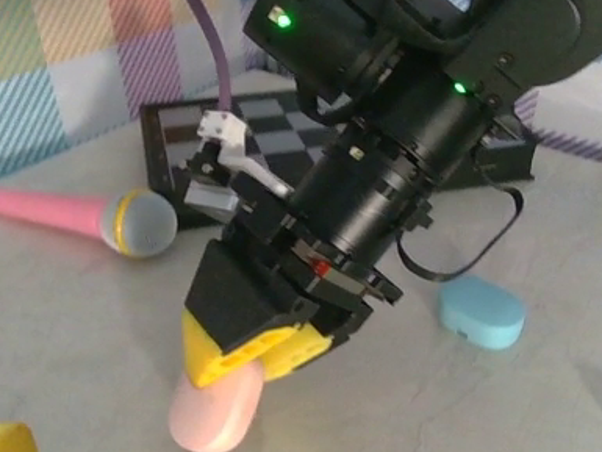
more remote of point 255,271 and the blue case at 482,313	blue case at 482,313
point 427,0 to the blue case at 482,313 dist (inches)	8.0
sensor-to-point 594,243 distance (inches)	19.6
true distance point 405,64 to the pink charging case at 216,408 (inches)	7.5
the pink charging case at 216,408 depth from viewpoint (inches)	12.1
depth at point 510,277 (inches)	18.1
